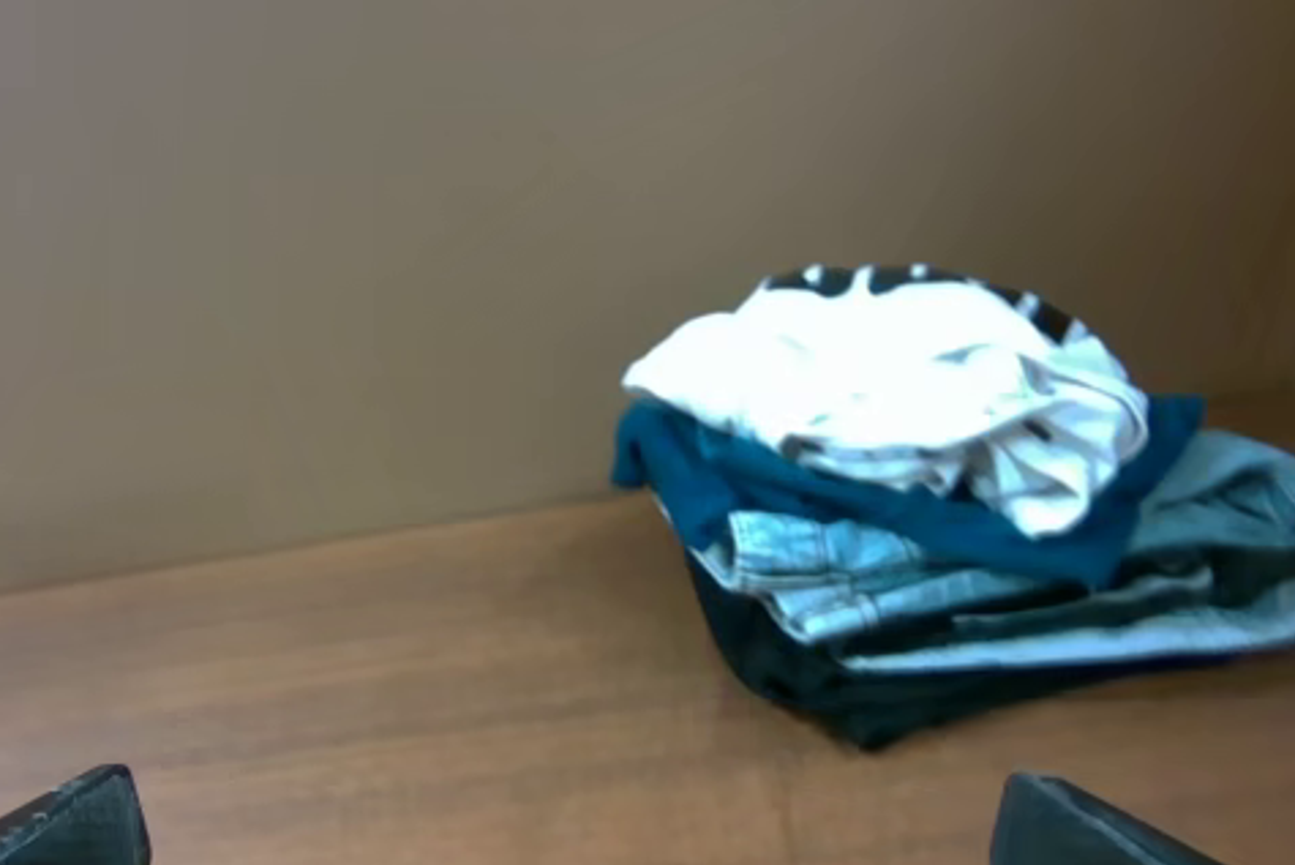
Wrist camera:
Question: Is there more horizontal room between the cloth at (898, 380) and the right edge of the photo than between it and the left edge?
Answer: No

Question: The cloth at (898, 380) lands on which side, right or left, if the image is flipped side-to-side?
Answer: Left

